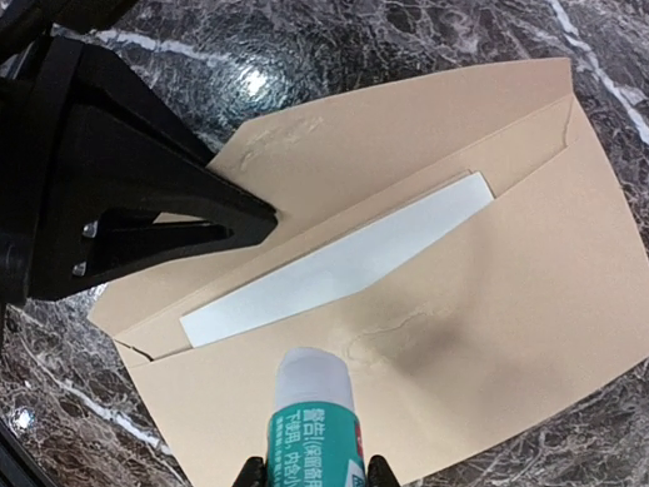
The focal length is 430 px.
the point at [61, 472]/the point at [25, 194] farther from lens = the point at [61, 472]
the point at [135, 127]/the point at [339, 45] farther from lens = the point at [339, 45]
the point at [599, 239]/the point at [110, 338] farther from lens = the point at [110, 338]
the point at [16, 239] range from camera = 6 centimetres
